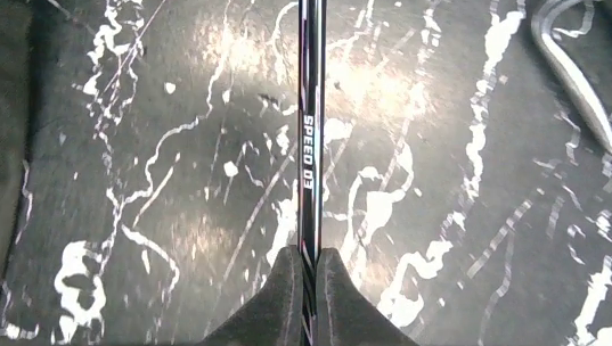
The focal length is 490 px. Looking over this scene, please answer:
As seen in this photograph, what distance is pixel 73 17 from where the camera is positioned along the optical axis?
0.232 meters

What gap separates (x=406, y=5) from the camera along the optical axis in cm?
24.7

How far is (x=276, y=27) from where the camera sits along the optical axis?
9.50 inches

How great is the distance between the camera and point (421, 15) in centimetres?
24.9

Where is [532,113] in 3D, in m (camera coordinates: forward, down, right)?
(0.262, -0.032, 0.122)

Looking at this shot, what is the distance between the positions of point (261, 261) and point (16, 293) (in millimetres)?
125

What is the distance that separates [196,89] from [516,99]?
0.166 meters

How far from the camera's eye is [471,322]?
278 millimetres

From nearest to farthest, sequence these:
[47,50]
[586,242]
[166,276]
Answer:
[47,50] → [166,276] → [586,242]

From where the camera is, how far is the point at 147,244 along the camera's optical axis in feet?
0.826

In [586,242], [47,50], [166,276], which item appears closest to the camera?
[47,50]

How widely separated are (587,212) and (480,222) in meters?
0.065

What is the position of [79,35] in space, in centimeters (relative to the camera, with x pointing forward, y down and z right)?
(23.4, -6.4, -10.5)

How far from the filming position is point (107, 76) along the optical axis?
0.238 m

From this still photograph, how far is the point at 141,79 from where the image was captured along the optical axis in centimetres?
24.0

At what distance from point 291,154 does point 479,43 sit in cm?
11.2

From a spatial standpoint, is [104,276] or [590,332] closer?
[104,276]

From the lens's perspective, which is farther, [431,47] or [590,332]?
[590,332]

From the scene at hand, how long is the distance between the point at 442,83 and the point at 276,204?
0.106 m

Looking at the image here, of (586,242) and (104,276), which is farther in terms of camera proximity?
(586,242)

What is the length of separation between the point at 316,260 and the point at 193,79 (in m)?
0.145

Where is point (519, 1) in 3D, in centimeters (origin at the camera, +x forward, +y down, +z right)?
(25.3, -8.8, 10.9)

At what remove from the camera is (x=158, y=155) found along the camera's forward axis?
24.6 cm
